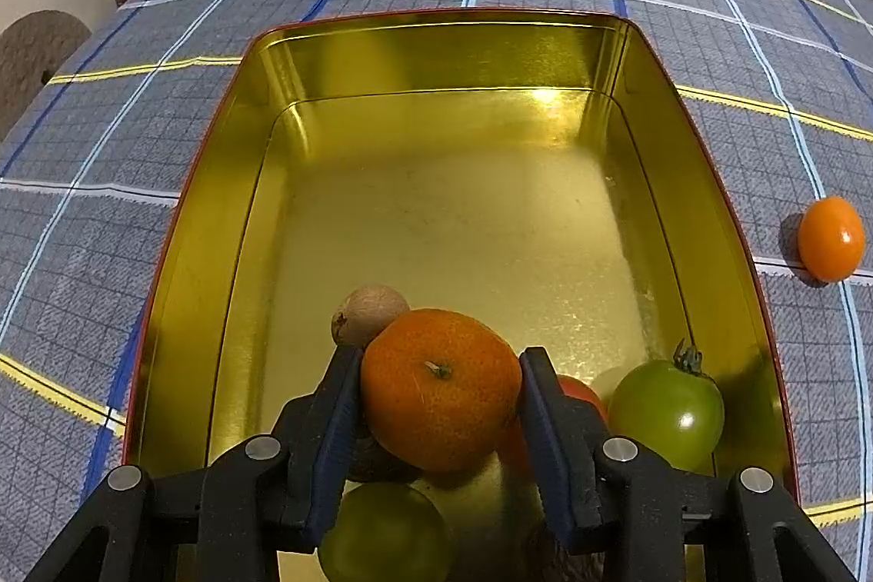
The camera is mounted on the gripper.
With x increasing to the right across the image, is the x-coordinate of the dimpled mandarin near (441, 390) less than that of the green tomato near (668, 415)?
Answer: Yes.
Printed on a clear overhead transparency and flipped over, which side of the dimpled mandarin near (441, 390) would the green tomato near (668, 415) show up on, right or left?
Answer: Left.
